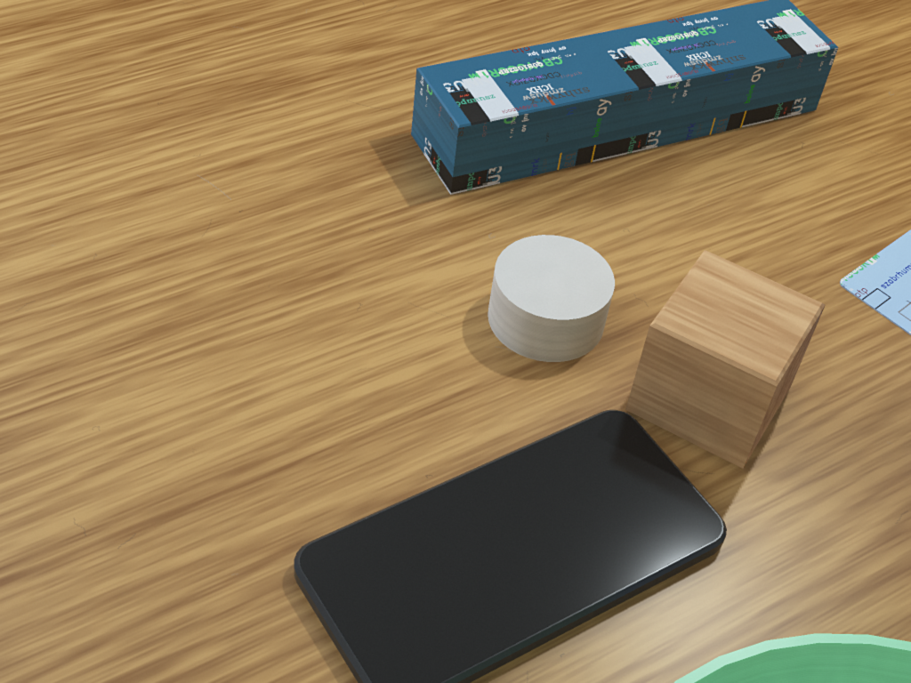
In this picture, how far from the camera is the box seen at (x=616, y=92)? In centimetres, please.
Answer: about 59.2 centimeters
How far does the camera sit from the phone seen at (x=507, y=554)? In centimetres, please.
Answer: about 45.5 centimeters
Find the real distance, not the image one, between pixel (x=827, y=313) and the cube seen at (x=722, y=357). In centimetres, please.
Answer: about 11.3 centimeters
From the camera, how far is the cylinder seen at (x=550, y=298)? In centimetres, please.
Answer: about 51.9 centimeters
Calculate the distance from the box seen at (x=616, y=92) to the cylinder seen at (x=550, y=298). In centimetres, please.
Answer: about 12.4 centimeters
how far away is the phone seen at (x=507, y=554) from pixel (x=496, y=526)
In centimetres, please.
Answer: about 1.2 centimeters
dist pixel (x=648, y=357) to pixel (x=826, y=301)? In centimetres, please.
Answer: about 12.0 centimeters
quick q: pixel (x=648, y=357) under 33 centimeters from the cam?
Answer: no
